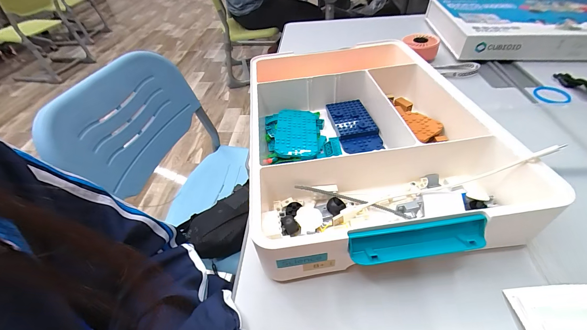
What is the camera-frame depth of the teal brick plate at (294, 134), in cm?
42.6
